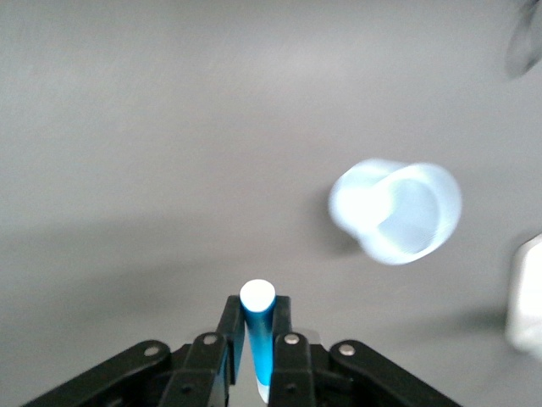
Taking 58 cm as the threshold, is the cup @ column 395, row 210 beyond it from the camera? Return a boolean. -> false
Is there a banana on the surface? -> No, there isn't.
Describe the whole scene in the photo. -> A black gripper at the bottom holds a blue cylindrical object with a white end above a plain grey surface. To the right is a pale, translucent cup-like container, and parts of a white object and a greyish object show at the right edge.
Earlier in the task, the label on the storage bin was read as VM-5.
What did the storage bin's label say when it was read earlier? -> VM-5
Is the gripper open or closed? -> Closed around an object
